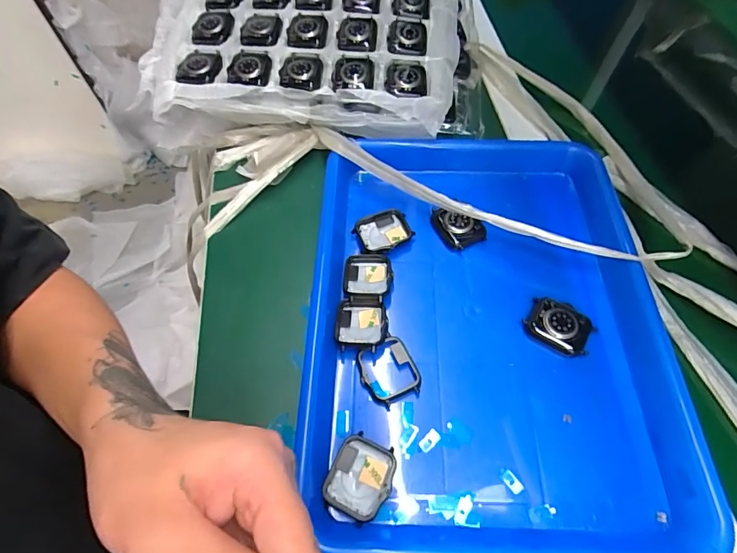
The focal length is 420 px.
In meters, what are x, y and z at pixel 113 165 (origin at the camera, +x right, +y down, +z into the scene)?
(-0.785, -0.342, 1.297)

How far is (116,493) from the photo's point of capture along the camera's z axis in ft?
0.54

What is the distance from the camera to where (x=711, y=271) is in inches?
14.32

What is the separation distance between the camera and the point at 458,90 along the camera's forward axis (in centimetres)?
42.7

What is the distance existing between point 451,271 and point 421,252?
3.1 centimetres

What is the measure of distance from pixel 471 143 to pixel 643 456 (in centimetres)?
28.1

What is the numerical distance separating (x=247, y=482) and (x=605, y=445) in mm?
242

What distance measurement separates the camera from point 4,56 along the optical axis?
980mm

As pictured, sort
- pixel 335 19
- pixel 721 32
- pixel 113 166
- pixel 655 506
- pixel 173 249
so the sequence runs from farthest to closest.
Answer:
pixel 113 166 → pixel 173 249 → pixel 721 32 → pixel 335 19 → pixel 655 506

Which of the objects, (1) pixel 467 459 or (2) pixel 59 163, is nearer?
(1) pixel 467 459

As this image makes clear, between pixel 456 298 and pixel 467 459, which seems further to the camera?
pixel 456 298

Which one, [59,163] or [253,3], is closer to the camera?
[253,3]

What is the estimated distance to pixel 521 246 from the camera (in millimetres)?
361

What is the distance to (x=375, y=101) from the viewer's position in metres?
0.38

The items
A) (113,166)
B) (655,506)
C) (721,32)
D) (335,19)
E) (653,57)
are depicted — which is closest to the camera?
(655,506)

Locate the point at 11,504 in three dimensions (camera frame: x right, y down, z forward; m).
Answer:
(-0.196, 0.125, 0.231)

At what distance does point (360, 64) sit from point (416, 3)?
0.11 m

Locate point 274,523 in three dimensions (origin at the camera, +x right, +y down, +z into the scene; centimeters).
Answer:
(-3.4, 9.0, 15.4)

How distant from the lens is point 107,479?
16.9 centimetres

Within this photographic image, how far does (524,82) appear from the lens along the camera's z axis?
0.46 m

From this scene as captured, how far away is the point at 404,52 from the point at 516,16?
516mm

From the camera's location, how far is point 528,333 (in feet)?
1.04

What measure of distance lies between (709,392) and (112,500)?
1.226 feet
